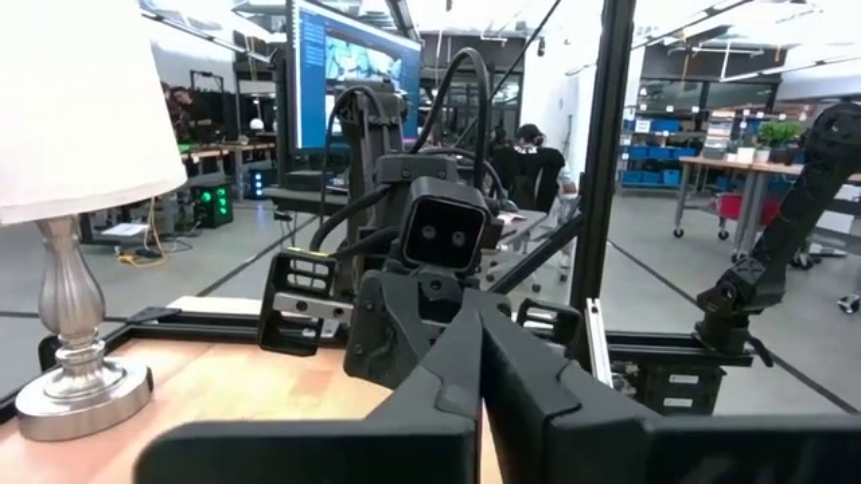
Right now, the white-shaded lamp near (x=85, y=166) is 441 mm from the gripper tips.
